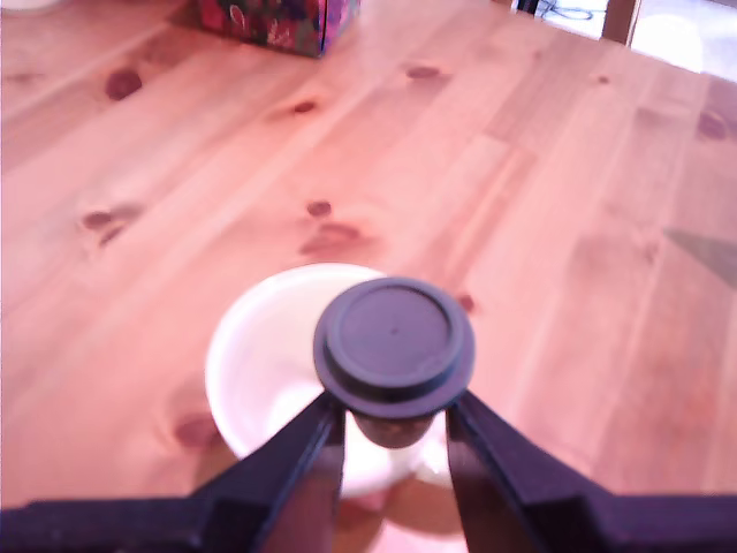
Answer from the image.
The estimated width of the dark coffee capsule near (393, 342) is 0.03 meters.
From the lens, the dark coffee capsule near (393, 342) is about 0.10 meters away.
